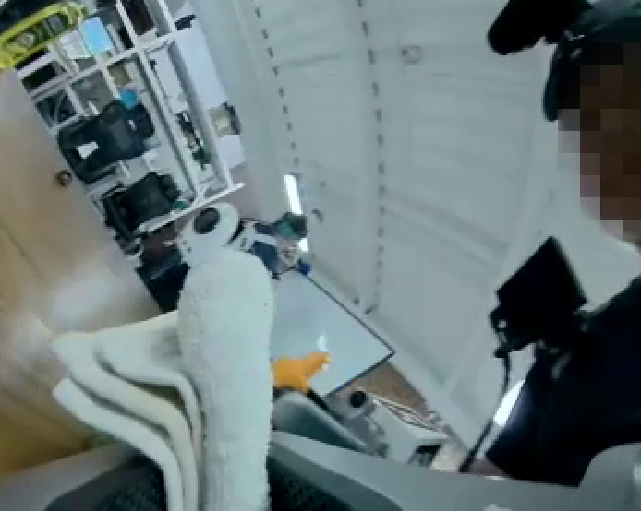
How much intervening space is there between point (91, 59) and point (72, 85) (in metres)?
0.372

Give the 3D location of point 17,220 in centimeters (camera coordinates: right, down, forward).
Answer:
(-25.5, -4.5, 15.1)

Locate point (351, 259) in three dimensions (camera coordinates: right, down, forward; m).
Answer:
(0.455, 0.050, 4.224)

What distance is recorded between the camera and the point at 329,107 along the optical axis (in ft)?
10.284

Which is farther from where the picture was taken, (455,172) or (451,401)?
(451,401)

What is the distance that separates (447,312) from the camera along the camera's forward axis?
3045 mm

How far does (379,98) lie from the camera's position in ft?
8.373

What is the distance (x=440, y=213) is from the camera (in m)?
2.659

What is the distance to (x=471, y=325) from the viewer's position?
9.260 feet

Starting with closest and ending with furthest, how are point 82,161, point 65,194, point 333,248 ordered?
point 65,194 → point 82,161 → point 333,248

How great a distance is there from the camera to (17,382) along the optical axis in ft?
0.274

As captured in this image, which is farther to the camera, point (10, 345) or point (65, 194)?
point (65, 194)

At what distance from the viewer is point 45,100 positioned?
180.8 centimetres

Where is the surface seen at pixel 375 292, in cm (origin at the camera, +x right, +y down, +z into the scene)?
(78.0, 50.0, 404.7)

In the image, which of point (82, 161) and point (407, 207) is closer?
point (82, 161)

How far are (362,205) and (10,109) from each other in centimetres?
310.7

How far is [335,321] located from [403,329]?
2171mm

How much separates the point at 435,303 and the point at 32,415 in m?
3.423

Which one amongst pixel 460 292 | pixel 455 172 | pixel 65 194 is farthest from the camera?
pixel 460 292

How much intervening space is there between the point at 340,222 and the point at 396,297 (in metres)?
1.245

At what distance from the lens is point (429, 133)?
7.752ft

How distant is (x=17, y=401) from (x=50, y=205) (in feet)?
0.887

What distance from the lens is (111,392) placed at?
0.063 meters
